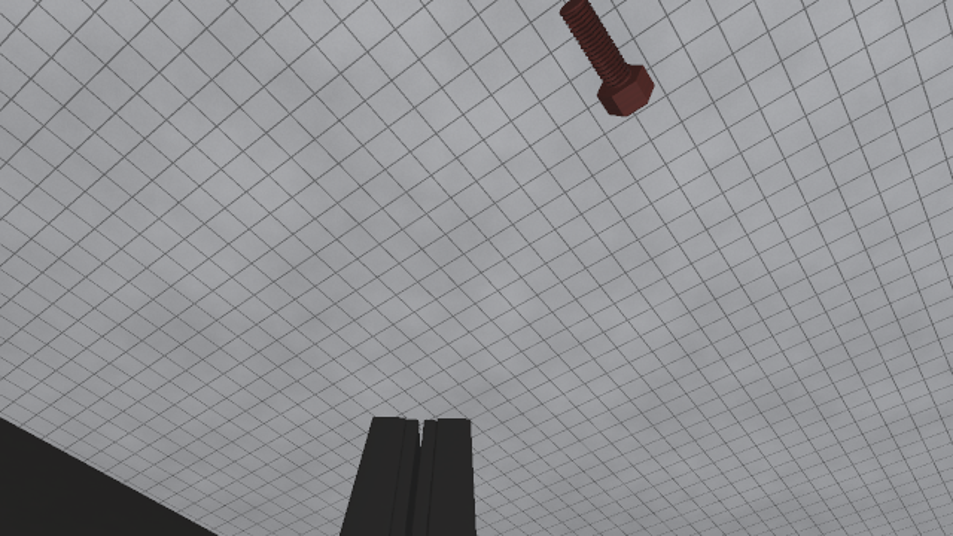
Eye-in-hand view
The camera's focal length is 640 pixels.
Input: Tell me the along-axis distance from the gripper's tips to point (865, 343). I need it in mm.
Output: 204mm
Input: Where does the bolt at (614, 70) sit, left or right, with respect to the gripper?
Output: right
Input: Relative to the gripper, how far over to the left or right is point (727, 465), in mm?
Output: 176mm right
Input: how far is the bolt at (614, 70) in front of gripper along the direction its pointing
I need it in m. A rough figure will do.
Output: 0.18m
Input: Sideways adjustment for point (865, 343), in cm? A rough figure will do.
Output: 23cm right
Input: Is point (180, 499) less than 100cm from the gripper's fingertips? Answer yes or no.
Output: yes
